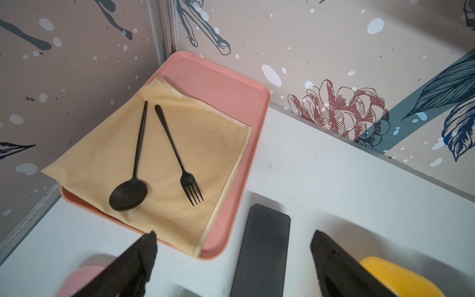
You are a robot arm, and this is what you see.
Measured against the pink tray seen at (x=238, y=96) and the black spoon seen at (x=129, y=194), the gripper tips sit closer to the black spoon.
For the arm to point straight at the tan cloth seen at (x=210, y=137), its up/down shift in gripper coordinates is 5.2 cm down.
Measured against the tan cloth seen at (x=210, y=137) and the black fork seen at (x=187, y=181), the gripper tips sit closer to the black fork.
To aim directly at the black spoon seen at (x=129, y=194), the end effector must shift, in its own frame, down.
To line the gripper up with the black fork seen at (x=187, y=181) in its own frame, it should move 8.2 cm left and 9.5 cm down.
